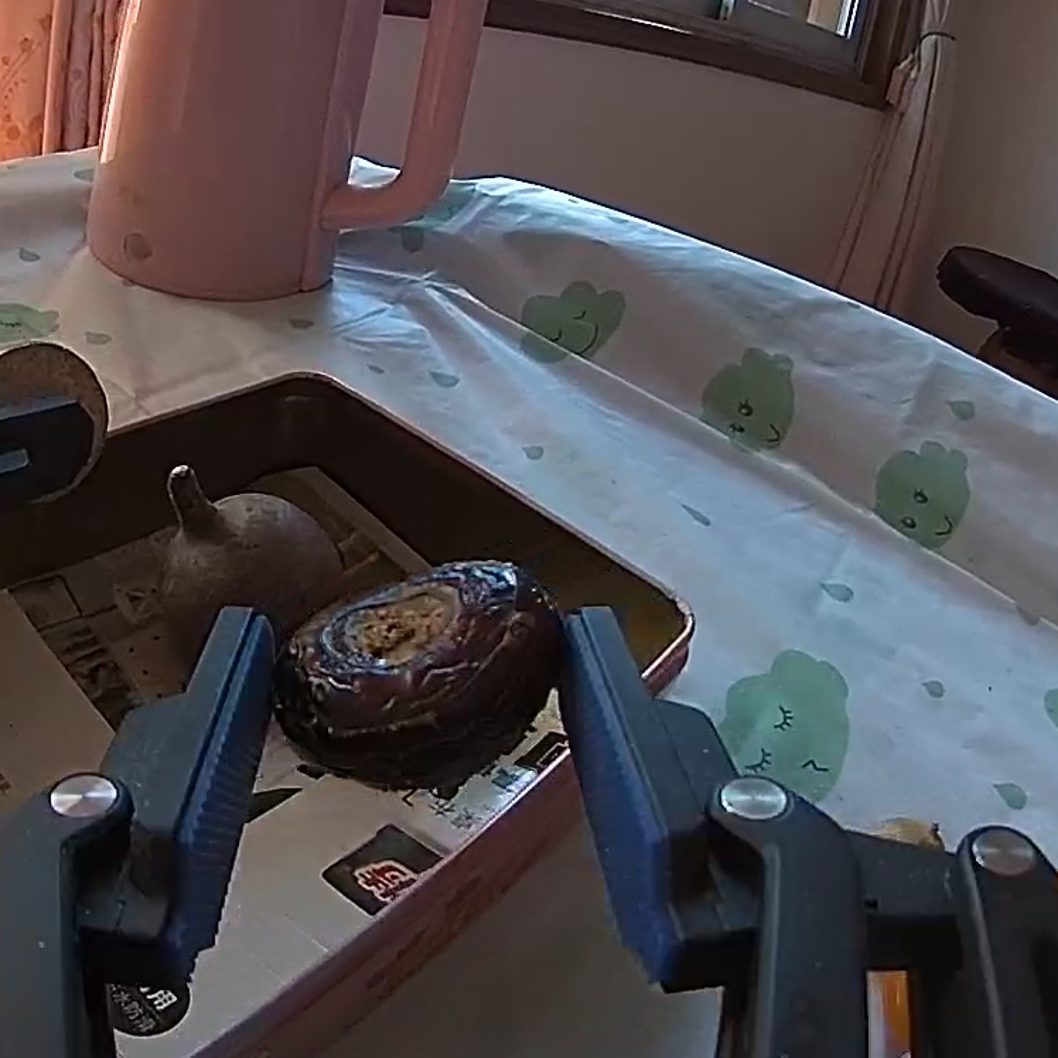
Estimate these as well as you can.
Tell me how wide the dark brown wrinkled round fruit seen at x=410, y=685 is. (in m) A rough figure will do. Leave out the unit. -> 0.04
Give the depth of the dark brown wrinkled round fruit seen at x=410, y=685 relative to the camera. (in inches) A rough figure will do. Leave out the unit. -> 4
